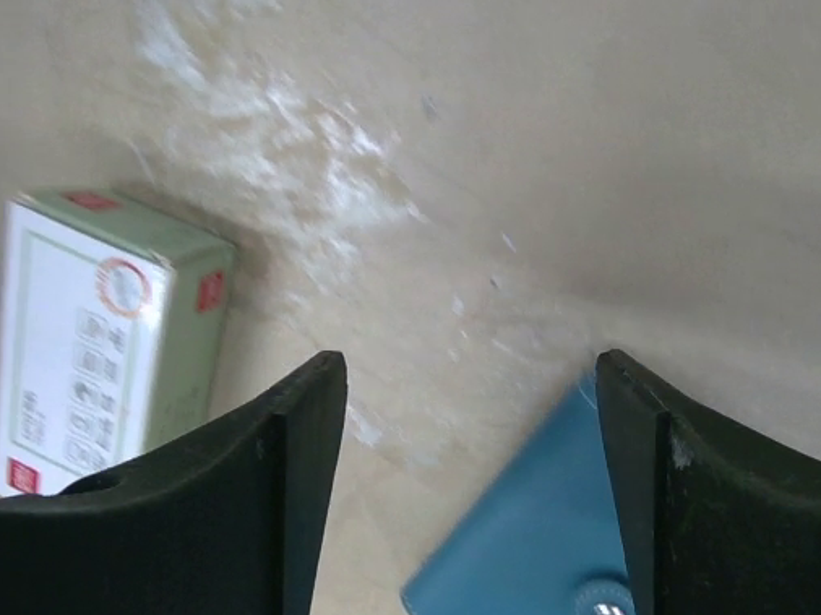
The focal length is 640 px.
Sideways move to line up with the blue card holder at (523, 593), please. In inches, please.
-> Right: 0.6 in.
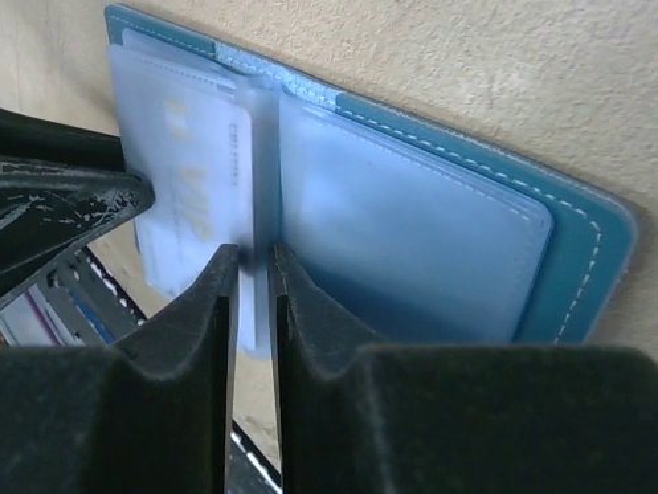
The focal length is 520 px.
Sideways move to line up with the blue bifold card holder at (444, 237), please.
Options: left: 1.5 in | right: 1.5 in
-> right: 1.5 in
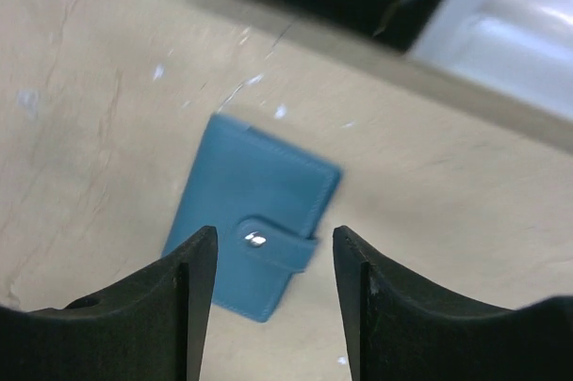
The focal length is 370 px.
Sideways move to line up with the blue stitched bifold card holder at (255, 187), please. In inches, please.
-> Left: 0.4 in.
